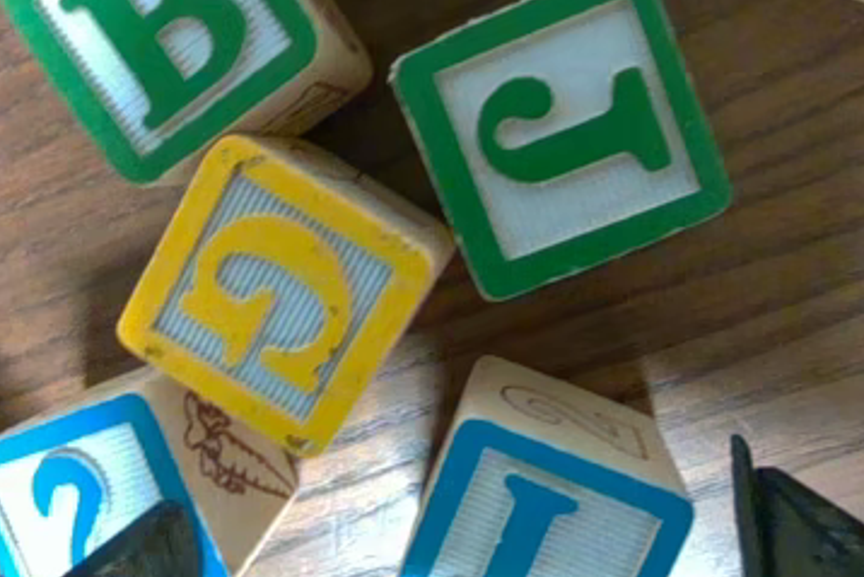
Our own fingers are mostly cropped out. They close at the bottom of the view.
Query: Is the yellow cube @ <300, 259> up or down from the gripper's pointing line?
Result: Up
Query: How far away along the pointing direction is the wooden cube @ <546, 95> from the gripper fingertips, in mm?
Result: 15 mm
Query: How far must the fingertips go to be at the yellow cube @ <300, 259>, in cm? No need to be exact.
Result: 4 cm
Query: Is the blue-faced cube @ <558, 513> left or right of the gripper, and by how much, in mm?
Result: 14 mm to the right
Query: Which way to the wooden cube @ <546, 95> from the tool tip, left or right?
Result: Right
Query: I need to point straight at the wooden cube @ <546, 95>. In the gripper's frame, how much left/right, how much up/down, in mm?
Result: 11 mm to the right and 53 mm up
